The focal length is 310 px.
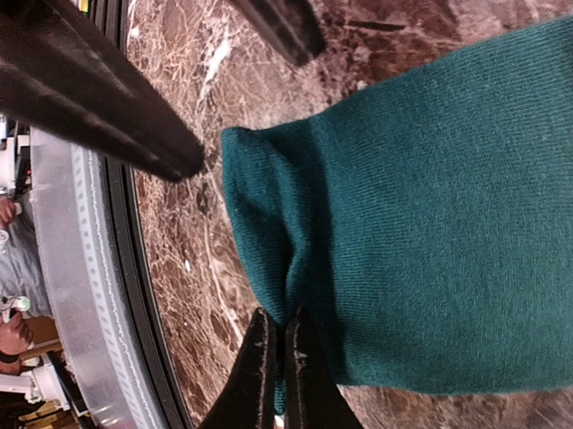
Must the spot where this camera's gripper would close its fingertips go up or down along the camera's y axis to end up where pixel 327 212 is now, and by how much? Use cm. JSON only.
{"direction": "up", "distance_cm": 3.1}

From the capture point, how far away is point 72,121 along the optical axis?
33mm

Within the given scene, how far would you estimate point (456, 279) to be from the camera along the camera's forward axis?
0.060m

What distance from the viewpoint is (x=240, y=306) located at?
0.382 feet

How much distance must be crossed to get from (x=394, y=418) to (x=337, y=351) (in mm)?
33

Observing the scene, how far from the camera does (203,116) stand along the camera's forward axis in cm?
11.7

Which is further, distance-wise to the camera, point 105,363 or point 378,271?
point 105,363

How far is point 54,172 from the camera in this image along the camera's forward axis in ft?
1.002

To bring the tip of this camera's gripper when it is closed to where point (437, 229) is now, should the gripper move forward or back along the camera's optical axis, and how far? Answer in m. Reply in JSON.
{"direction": "back", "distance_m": 0.018}

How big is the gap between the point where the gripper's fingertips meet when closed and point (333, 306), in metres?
0.015

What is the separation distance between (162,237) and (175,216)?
18 mm

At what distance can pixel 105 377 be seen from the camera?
27.5 centimetres

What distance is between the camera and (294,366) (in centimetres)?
5.5

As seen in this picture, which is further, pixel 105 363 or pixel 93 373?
pixel 93 373

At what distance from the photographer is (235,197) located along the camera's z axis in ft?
0.278

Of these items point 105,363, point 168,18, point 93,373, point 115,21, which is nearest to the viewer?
point 168,18

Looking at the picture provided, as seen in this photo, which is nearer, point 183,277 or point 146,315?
point 183,277

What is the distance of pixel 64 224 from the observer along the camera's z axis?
0.937 feet

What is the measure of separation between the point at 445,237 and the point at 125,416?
362mm

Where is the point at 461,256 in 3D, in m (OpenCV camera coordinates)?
(0.041, 0.009, 0.059)

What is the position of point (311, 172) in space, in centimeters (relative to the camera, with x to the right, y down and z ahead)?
(0.9, -1.2, 8.4)

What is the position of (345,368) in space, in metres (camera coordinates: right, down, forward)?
(0.020, 0.046, 0.082)

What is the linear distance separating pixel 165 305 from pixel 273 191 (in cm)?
11.0

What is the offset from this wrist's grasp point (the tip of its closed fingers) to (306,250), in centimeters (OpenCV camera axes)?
(0.7, -2.0, 0.2)

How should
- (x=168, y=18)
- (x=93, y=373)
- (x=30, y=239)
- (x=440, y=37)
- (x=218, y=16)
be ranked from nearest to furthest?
1. (x=440, y=37)
2. (x=218, y=16)
3. (x=168, y=18)
4. (x=93, y=373)
5. (x=30, y=239)

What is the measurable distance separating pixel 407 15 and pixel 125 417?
0.399 metres

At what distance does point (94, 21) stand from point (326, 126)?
0.269 metres
